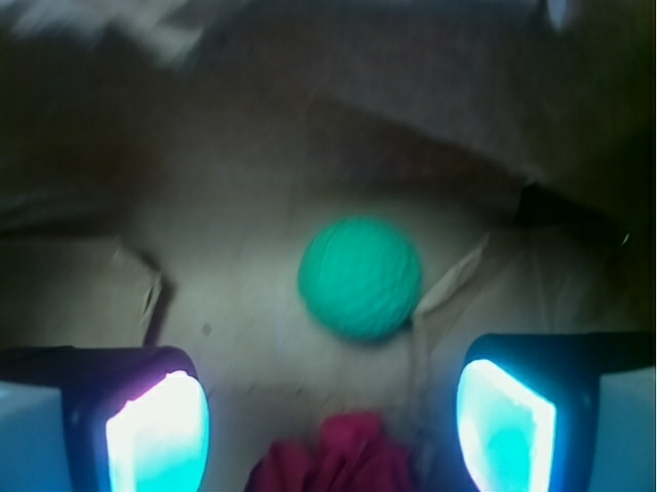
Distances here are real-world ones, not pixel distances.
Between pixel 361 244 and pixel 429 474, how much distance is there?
8.6 cm

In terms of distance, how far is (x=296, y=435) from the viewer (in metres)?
0.121

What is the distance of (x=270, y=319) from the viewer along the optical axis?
0.132m

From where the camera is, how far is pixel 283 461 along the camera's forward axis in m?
0.097

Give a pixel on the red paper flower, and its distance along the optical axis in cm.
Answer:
(334, 455), 9.8 cm

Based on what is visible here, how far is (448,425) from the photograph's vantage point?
0.119m

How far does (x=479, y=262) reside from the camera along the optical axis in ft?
0.426

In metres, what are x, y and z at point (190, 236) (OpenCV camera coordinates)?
(-0.051, -0.006, 0.140)

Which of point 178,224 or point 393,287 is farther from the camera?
point 178,224

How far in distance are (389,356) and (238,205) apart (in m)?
0.084

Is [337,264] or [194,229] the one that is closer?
[337,264]

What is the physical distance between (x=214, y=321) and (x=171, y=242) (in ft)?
0.123

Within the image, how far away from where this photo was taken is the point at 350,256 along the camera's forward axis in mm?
103

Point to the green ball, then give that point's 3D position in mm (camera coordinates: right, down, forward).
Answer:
(359, 278), at (14, 8, 101)

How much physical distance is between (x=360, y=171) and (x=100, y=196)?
108 millimetres

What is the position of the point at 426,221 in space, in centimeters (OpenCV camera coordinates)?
(4.6, -1.2, 13.6)

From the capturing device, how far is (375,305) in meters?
0.101

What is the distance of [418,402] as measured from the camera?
4.78 inches
